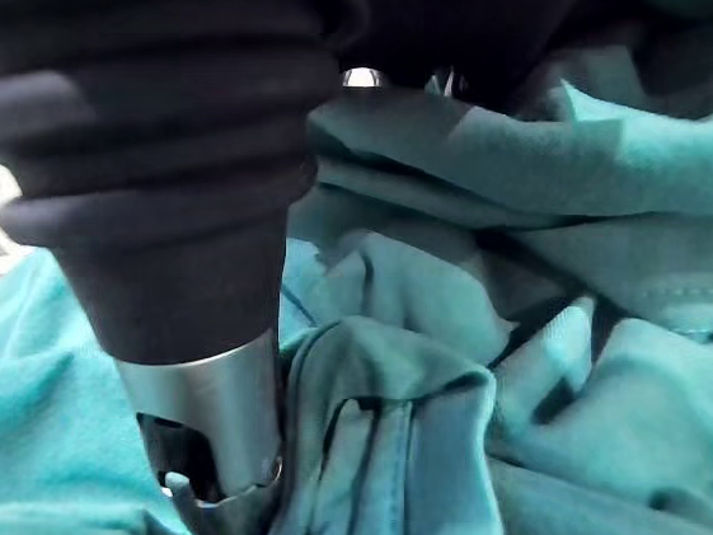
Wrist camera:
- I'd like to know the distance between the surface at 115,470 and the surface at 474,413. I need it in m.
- ~0.077 m
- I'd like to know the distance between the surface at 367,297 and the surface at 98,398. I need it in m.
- ~0.065 m
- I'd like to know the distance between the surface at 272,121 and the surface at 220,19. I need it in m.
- ~0.014 m
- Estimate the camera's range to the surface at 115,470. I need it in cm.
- Roughly 8.0 cm from the viewpoint.
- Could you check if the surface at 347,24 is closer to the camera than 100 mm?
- yes
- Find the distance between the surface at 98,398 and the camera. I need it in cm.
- It's roughly 8.2 cm from the lens.
